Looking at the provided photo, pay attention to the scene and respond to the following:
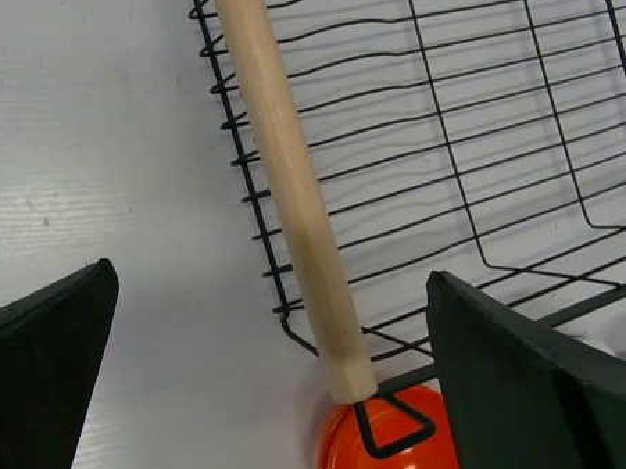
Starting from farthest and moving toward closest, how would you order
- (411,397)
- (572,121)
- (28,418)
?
(572,121) > (411,397) > (28,418)

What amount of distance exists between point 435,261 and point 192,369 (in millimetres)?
210

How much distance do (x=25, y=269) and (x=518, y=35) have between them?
446 millimetres

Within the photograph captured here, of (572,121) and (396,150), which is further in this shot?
(572,121)

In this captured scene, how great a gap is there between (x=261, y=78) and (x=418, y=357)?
31.0 centimetres

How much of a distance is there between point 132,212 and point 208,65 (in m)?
0.12

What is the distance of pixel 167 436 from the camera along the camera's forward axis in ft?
1.22

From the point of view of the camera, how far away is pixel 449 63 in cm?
45.9

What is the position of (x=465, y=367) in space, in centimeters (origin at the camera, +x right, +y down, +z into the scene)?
(3.3, 2.8, 11.9)

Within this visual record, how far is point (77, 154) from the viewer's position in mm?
354

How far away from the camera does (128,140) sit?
36.6 centimetres

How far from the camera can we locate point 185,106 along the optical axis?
381mm

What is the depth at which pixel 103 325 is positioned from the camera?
0.465 feet

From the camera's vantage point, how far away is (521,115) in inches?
19.12

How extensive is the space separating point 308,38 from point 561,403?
381mm

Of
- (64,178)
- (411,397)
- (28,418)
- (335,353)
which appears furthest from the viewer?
(411,397)

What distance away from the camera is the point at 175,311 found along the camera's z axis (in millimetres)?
374

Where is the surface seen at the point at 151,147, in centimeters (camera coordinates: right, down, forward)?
(-11.2, -6.0, 37.2)

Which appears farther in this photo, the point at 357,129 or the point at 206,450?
the point at 357,129

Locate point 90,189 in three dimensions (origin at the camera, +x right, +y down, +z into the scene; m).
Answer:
(-0.149, -0.030, 0.357)

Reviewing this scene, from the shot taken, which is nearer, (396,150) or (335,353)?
(335,353)

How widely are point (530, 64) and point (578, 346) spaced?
45.8 centimetres

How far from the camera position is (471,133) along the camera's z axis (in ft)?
1.53
